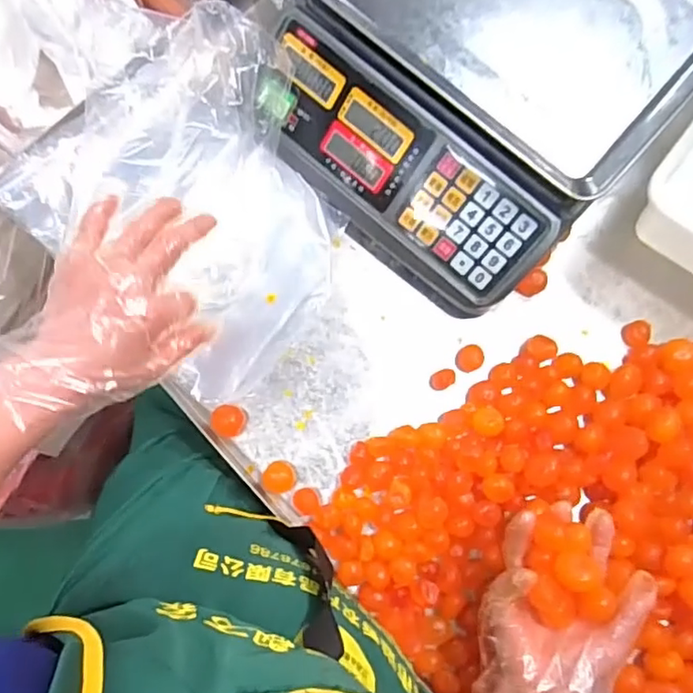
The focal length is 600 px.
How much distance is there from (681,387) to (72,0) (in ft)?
2.77

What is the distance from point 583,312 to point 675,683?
14.05 inches

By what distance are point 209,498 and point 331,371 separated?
0.18 metres

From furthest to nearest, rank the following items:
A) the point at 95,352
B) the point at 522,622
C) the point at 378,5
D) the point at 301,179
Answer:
the point at 301,179, the point at 378,5, the point at 522,622, the point at 95,352

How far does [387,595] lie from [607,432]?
254mm

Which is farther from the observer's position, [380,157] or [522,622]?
[380,157]

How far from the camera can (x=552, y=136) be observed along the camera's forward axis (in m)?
0.53

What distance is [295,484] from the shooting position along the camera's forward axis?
57.9 centimetres

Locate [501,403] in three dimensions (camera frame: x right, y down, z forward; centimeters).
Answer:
(15.0, 6.0, 59.9)

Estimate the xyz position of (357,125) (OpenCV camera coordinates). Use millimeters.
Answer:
(8, -200, 589)

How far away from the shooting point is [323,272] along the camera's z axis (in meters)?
0.62

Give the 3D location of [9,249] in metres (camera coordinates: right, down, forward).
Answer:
(-0.365, -0.100, 0.641)

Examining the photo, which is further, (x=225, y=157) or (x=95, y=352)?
(x=225, y=157)

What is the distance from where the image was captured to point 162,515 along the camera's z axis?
1.563 feet

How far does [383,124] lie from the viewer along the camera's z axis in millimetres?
581

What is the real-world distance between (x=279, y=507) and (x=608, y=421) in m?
0.32

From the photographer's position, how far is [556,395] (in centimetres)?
60.0

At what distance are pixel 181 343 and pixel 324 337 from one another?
202 mm

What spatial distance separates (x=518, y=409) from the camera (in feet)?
1.95

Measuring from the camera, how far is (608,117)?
0.53 metres

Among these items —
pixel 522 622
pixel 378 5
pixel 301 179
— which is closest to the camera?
pixel 522 622

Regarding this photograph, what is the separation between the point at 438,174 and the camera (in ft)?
1.88

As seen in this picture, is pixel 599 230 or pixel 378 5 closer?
pixel 378 5
